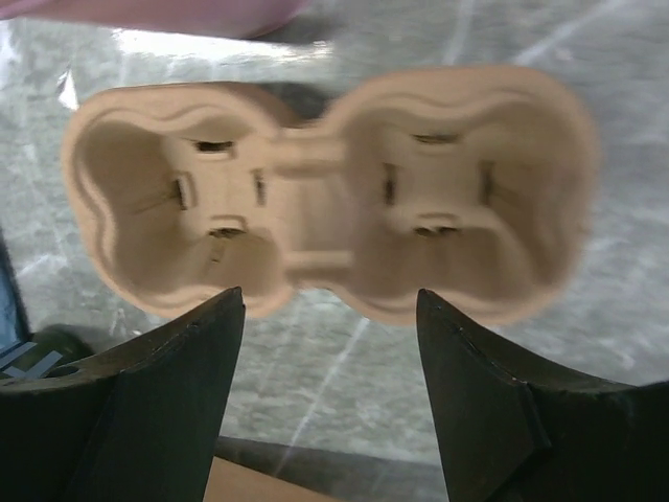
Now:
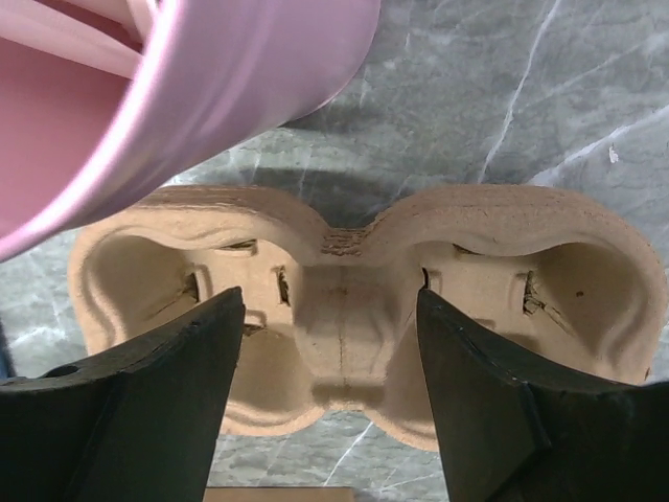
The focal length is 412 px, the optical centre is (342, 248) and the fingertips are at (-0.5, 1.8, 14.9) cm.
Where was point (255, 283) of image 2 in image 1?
[235, 188]
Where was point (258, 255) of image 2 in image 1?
[237, 159]
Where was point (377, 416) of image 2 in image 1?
[344, 292]
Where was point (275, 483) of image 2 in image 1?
[267, 407]
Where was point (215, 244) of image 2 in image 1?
[191, 125]
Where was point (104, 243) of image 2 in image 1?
[92, 129]
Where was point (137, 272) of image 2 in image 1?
[125, 167]
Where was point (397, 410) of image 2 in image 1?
[363, 288]
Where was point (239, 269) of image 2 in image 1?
[220, 174]
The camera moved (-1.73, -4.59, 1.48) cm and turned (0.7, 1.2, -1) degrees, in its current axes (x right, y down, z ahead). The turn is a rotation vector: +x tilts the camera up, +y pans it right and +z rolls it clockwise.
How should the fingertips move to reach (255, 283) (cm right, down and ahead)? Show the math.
In image 1: (235, 188)
Lens distortion: small
Without the rotation = (235, 188) rotated by (-0.7, -1.2, 1) degrees = (227, 191)
Disparity in y = 191 − 283 = -92 px
Pixels from centre = 191 − 248 = -57 px
Depth = (focal length × move down − pixels from centre × move ahead) / disparity = (412 × (-4.59) − (-57) × 1.48) / (-92) = (-1891.08 − (-84.36)) / (-92) = -1806.72 / (-92) = 19.6 cm
Right of the camera = (x − centre x) × depth / focal length = (255 − 342) × 19.6 / 412 = -4.1 cm
Down from the camera = (y − centre y) × depth / focal length = (283 − 248) × 19.6 / 412 = 1.7 cm
From the fingertips = (right, down, depth) − fingertips = (-4.1, 1.7, 19.6) − (-0.5, 1.8, 14.9) = (-3.6, -0.1, 4.7) cm
Between the fingers? no
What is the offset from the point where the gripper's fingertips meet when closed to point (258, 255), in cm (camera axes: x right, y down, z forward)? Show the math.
In image 1: (237, 159)
Lens distortion: small
Without the rotation = (237, 159) rotated by (-0.7, -1.2, 1) degrees = (230, 162)
Disparity in y = 162 − 255 = -93 px
Pixels from centre = 162 − 248 = -86 px
Depth = (focal length × move down − pixels from centre × move ahead) / disparity = (412 × (-4.59) − (-86) × 1.48) / (-93) = (-1891.08 − (-127.28)) / (-93) = -1763.8 / (-93) = 19.0 cm
Right of the camera = (x − centre x) × depth / focal length = (258 − 342) × 19.0 / 412 = -3.9 cm
Down from the camera = (y − centre y) × depth / focal length = (255 − 248) × 19.0 / 412 = 0.3 cm
From the fingertips = (right, down, depth) − fingertips = (-3.9, 0.3, 19.0) − (-0.5, 1.8, 14.9) = (-3.4, -1.5, 4.1) cm
Between the fingers? no
